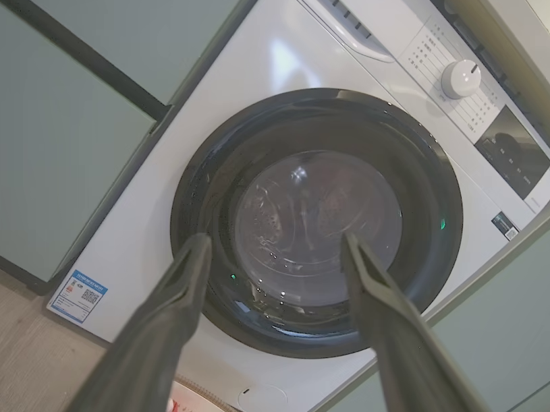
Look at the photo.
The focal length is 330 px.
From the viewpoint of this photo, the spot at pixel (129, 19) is 46 cm away.
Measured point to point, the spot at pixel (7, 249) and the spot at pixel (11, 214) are 8 cm apart.
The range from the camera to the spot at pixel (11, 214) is 58 cm.
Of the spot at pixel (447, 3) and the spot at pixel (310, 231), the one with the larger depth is the spot at pixel (310, 231).
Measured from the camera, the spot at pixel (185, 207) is 54 cm away.
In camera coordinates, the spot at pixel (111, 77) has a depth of 49 cm.
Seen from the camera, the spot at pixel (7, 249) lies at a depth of 61 cm.
